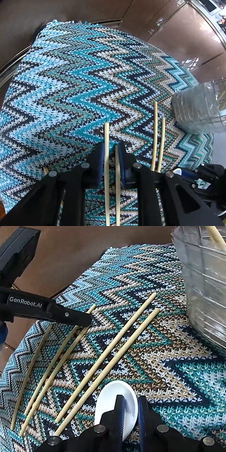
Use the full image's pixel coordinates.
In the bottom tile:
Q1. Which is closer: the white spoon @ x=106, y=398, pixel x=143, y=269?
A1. The closer one is the white spoon @ x=106, y=398.

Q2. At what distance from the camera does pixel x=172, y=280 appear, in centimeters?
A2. Maybe 18.4 centimeters.

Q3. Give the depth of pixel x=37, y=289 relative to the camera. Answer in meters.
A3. I'd say 0.405 meters.

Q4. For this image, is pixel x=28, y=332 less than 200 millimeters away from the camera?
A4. No

